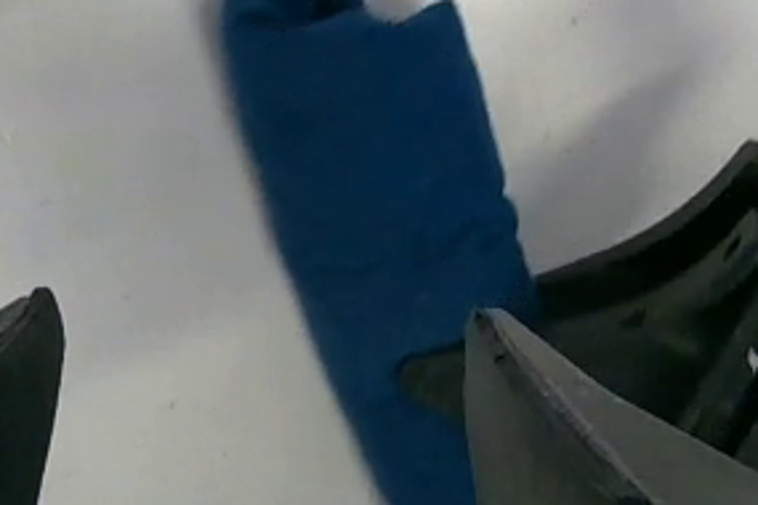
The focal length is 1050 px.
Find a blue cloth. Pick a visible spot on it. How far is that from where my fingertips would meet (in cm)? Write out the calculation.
Where the fingertips would meet: at (260, 327), depth ≈ 14.9 cm
Blue cloth: at (363, 110), depth ≈ 29.5 cm
Ahead = object depth - fingertip depth = 29.5 - 14.9 = 14.6 cm
Right of the fingertips ≈ 2.3 cm
Down from the fingertips ≈ -4.4 cm
Total distance = √(ahead² + right² + down²) = √(14.6² + 2.3² + (-4.4)²) = 15.4 cm
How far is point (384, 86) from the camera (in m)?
0.29
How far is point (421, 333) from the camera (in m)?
0.32
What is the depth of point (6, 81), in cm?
27.7
